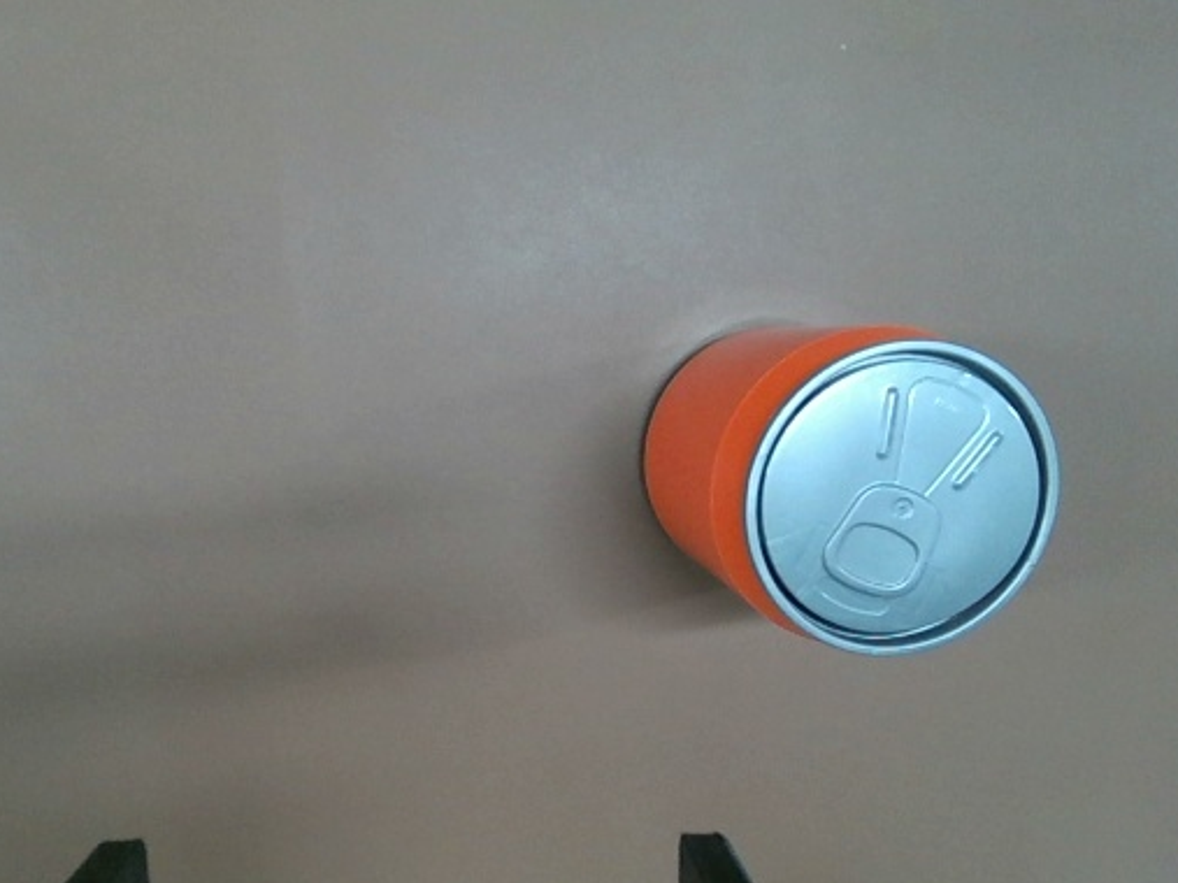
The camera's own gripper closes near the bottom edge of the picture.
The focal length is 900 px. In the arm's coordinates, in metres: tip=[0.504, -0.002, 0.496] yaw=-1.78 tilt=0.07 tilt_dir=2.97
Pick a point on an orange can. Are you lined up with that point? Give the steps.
Orange can: pixel (858, 477)
Where the gripper would land: (451, 476)
Gap right in the picture ≈ 0.212 m
Gap up in the picture ≈ 0.023 m
Picture right, in the arm's axes = (cos(yaw), sin(yaw)) = (cos(-1.78), sin(-1.78)) = (-0.208, -0.978)
Picture up, in the arm's axes = (-sin(yaw), cos(yaw)) = (0.978, -0.208)
Move = gap right * picture right + gap up * picture up = 0.212 * (-0.208, -0.978) + 0.023 * (0.978, -0.208) = (-0.022, -0.212) m
New position = tip + move = (0.504, -0.002) + (-0.022, -0.212) = (0.482, -0.214) m
Length of the move = sqrt((-0.022)^2 + (-0.212)^2) = 0.213 m
Lined up (within 0.02 m)? 0.213 >= 0.02, so no
